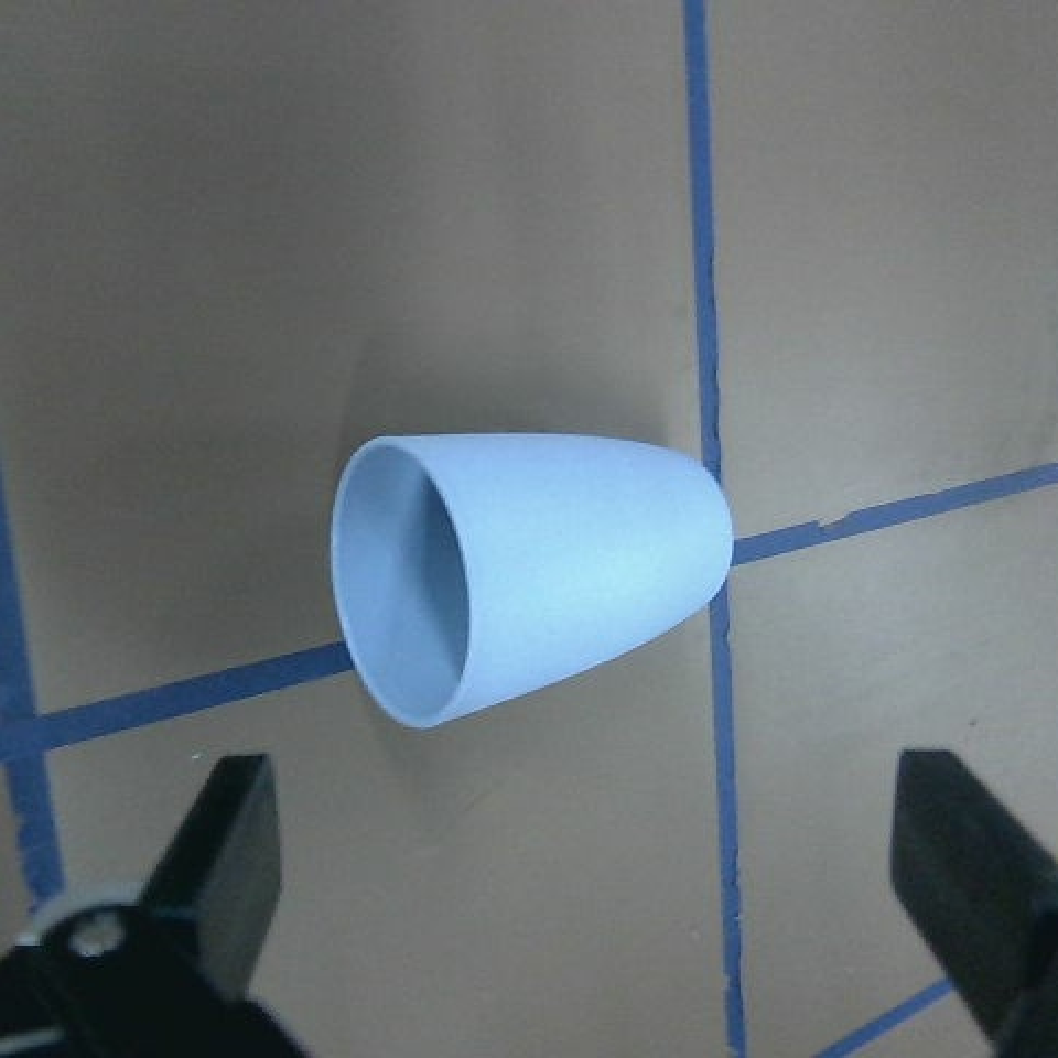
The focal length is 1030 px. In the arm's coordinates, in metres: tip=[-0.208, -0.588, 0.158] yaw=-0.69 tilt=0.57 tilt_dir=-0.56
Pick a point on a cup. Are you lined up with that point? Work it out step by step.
Cup: at (503, 563)
Where the gripper would land: (252, 596)
Offset right in the picture ~ 0.041 m
Offset up in the picture ~ 0.017 m
Picture right, in the arm's axes = (cos(yaw), sin(yaw)) = (cos(-0.69), sin(-0.69)) = (0.771, -0.637)
Picture up, in the arm's axes = (-sin(yaw), cos(yaw)) = (0.637, 0.771)
Move = offset right * picture right + offset up * picture up = 0.041 * (0.771, -0.637) + 0.017 * (0.637, 0.771) = (0.042, -0.013) m
Target = tip + move = (-0.208, -0.588) + (0.042, -0.013) = (-0.166, -0.601) m
Length of the move = sqrt(0.042**2 + (-0.013)**2) = 0.044 m
Lined up (within 0.02 m)? 0.044 >= 0.02, so no
